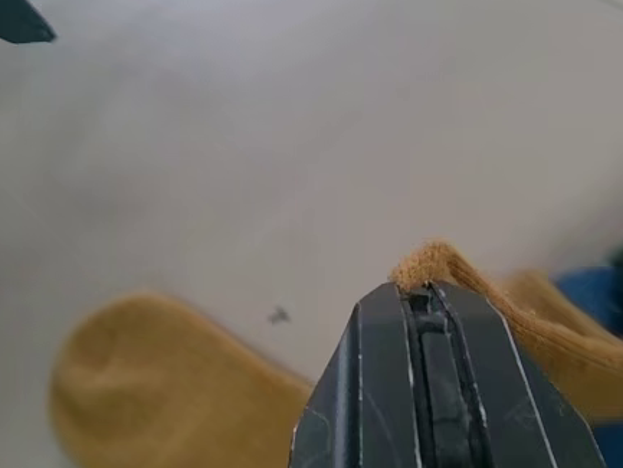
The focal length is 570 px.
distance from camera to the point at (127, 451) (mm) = 223
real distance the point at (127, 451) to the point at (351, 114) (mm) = 176
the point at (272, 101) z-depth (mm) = 296
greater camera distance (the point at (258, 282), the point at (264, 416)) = point at (258, 282)
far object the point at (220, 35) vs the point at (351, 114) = point at (220, 35)
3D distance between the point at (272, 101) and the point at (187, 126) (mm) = 49
